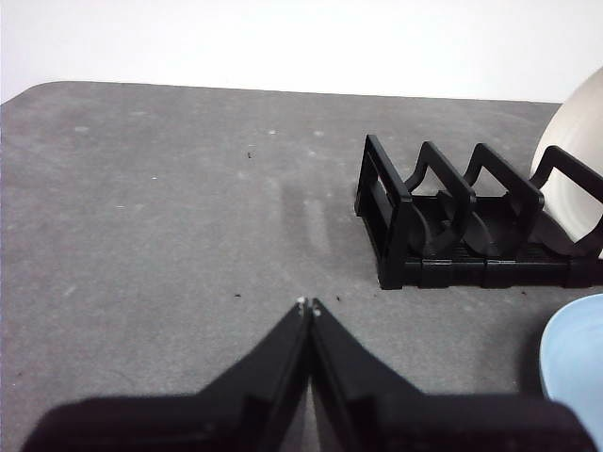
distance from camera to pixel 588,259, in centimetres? ~33 cm
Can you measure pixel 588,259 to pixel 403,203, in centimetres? ~17 cm
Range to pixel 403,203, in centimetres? ~29 cm
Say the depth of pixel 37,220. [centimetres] ~37 cm
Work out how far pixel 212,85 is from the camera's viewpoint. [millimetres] ~737 mm
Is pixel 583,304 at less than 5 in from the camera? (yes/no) no
